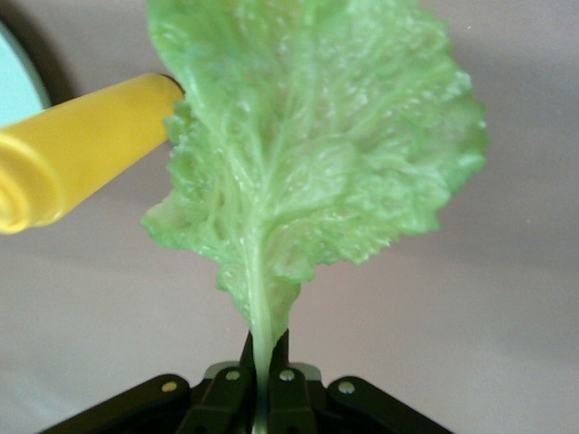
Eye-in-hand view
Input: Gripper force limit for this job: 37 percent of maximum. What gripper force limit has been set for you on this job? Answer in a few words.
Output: 37 percent of maximum
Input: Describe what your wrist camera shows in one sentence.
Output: My black gripper is holding a green lettuce leaf by its stem above a plain greyish surface, with a yellow bottle-like object and part of a pale turquoise item off to the left.
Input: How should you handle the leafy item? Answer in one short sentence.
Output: Grip it lightly by the stem so the leaf doesn't tear or get crushed.
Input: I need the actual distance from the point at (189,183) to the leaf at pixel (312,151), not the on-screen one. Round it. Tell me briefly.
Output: Somewhere around 5 centimeters.
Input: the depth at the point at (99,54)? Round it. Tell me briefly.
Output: Approximately 27 centimeters.
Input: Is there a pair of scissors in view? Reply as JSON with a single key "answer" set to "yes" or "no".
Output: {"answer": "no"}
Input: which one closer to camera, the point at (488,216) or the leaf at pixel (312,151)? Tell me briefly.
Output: The nearer one is the leaf at pixel (312,151).
